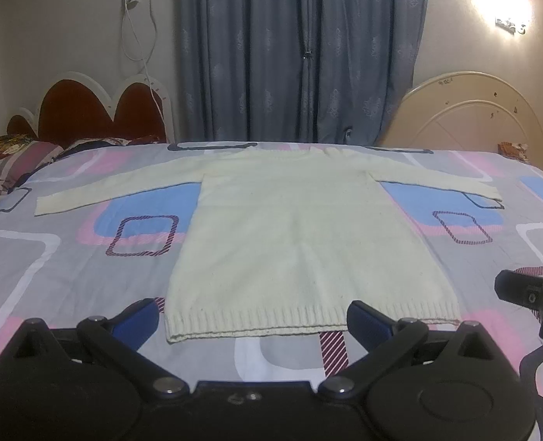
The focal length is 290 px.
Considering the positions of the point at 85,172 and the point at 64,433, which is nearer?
the point at 64,433

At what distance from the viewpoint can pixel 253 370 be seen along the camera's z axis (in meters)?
0.231

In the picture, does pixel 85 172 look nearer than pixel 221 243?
No

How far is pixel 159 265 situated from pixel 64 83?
1723mm

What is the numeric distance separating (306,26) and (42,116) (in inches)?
66.89

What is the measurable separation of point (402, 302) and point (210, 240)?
26.0 centimetres

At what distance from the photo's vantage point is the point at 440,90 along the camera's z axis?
1.422 metres

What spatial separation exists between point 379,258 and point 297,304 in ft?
0.455

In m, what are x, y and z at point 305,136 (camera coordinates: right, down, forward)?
(0.190, -0.469, 1.559)

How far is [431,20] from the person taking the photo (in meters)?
1.206

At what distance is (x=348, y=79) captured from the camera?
4.453 ft

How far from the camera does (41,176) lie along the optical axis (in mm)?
547

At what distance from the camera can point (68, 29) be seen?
1134mm

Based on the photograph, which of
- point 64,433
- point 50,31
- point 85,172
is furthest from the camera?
point 50,31

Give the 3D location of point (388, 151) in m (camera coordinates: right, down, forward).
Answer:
(0.338, -0.199, 0.765)

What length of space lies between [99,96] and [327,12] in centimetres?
135.1

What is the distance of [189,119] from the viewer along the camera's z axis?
1.465 metres

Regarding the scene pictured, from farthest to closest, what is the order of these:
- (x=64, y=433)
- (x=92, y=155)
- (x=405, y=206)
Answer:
(x=92, y=155)
(x=405, y=206)
(x=64, y=433)

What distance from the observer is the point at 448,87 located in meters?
1.409

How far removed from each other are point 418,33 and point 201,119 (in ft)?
4.321

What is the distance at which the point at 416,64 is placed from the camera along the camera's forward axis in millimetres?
1357

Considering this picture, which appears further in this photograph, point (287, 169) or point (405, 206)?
point (287, 169)

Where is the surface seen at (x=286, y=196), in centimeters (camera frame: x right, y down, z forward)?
(2.6, -4.3, 50.5)
